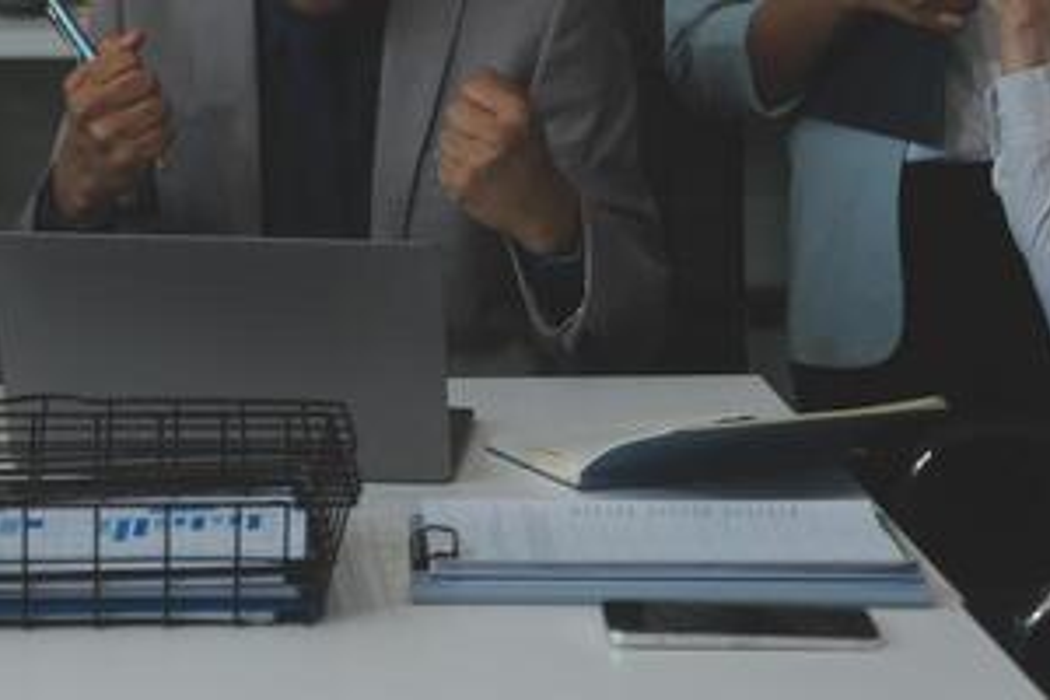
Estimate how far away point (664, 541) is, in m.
1.32
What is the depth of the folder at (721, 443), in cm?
143.0
